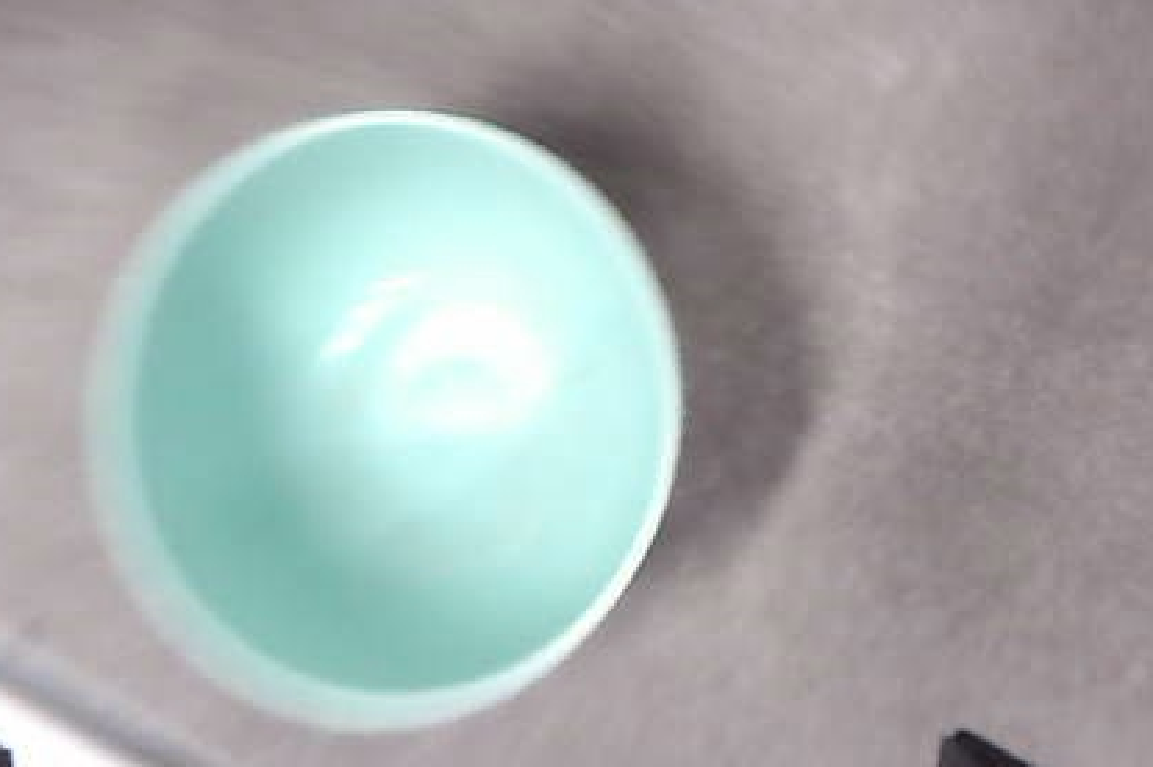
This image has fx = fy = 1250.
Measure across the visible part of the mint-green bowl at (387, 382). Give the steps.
True span ~ 12.4 cm
Edge pixels: (384, 112), (384, 726)
Span in the image = 726 - 112 = 614 px
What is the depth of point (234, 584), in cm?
26.6
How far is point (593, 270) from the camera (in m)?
0.264
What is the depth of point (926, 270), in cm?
26.8
